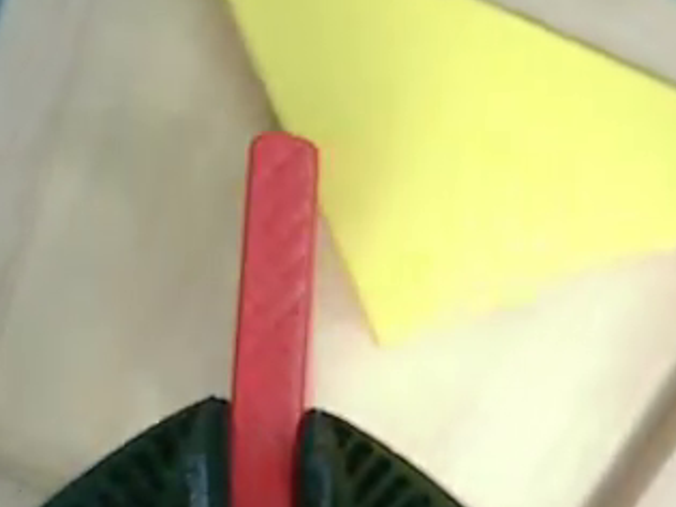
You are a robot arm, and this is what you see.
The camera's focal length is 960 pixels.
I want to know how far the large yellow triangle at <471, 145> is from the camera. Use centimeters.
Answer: Approximately 12.5 cm.
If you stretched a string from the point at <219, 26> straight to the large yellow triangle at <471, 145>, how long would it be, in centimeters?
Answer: Approximately 3.6 cm.
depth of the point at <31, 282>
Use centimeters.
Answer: Approximately 14.3 cm.
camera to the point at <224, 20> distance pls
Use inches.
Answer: Approximately 5.0 in.
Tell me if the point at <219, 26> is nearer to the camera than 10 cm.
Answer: No.
